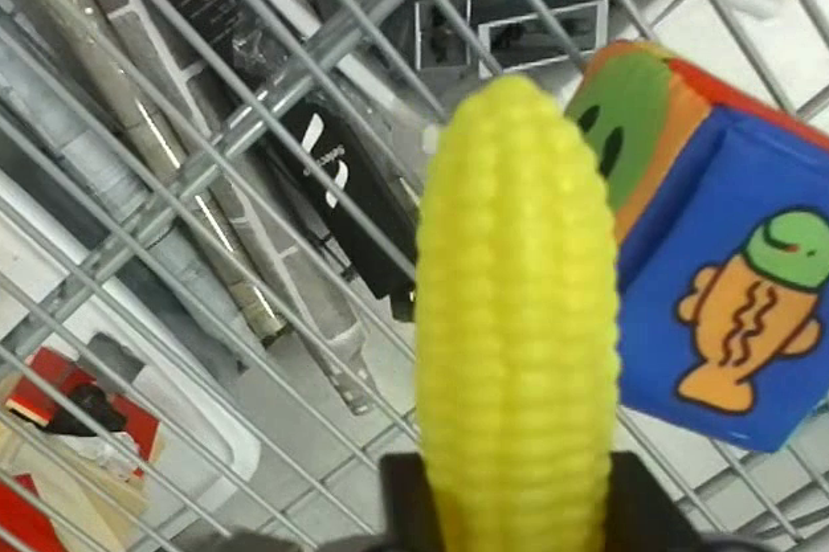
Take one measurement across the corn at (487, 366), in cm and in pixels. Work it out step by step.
True size ≈ 3.2 cm
Endpoints: (415, 366), (617, 366)
Size in pixels = 617 − 415 = 202 px
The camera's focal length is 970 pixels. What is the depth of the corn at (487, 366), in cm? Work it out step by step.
Depth = focal length × true size ÷ size in pixels = 970 × 3.2 ÷ 202 = 15.4 cm
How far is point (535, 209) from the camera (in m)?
0.146
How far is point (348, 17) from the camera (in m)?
0.286
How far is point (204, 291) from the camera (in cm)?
88.8
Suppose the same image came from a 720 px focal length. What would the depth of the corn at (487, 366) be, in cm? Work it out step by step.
Depth = focal length × true size ÷ size in pixels = 720 × 3.2 ÷ 202 = 11.4 cm
